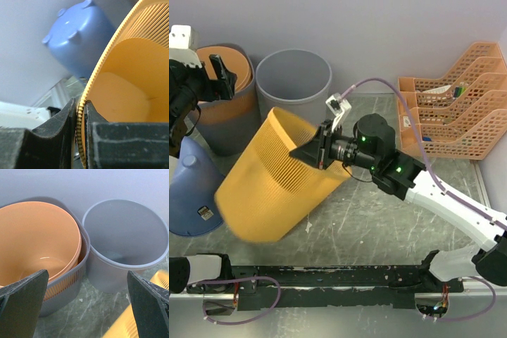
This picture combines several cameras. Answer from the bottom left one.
how far away is the grey round plastic bin located at (127, 232) from the camera in this shot
Use meters. Answer: Around 0.55 meters.
how far is the orange plastic tub located at (22, 239) off the gripper centerline, left or right? Use meters. Answer: Left by 0.22 meters.
hmm, the grey round plastic bin located at (127, 232)... left of my hand or right? Answer: Right.
For alignment with the grey ribbed basket located at (60, 295), would you move the gripper left or right? Answer: Left.
What's the depth to the grey ribbed basket located at (60, 295)? Use meters. Answer: Around 0.40 meters.
